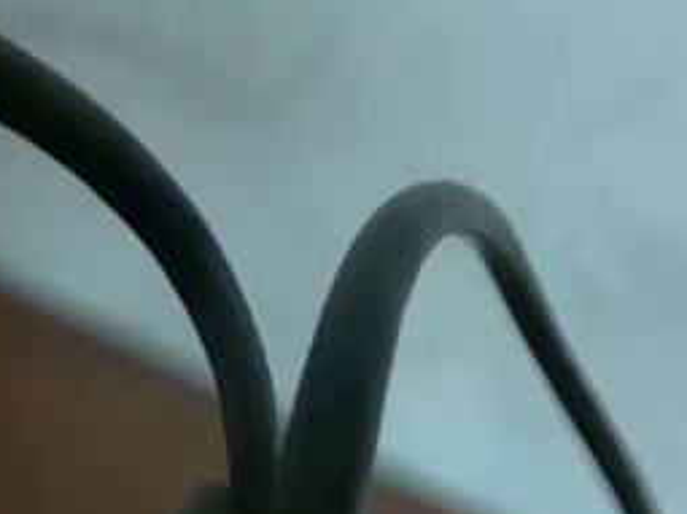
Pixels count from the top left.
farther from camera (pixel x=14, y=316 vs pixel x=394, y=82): pixel x=14, y=316
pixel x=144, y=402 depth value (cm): 33.0
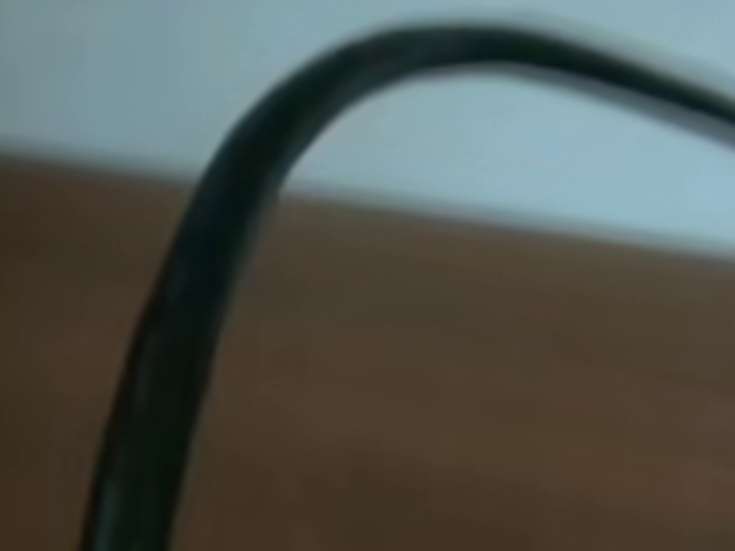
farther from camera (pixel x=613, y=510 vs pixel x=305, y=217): pixel x=305, y=217
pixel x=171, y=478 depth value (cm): 8.5
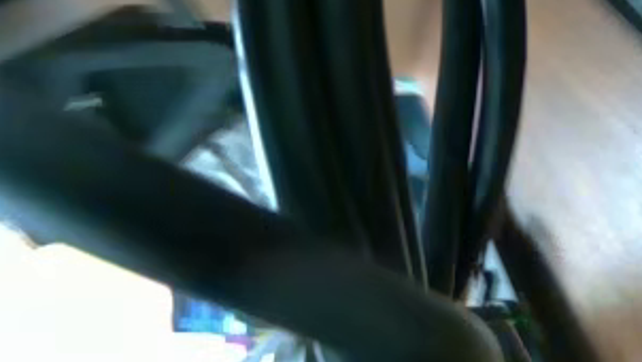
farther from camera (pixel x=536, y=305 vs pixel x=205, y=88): pixel x=536, y=305
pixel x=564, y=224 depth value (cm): 46.0
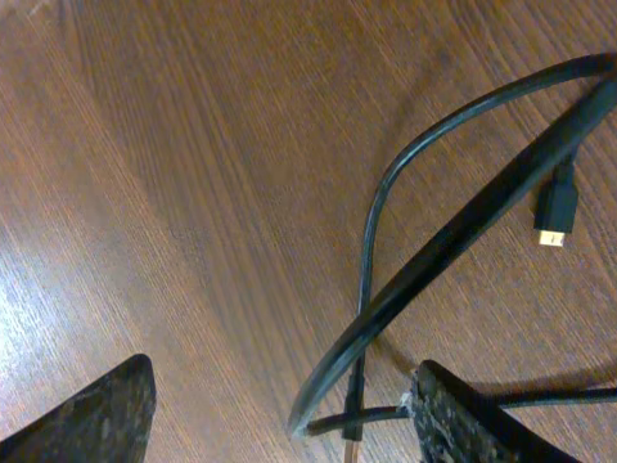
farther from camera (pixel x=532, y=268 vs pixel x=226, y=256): pixel x=226, y=256
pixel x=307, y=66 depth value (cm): 21.3
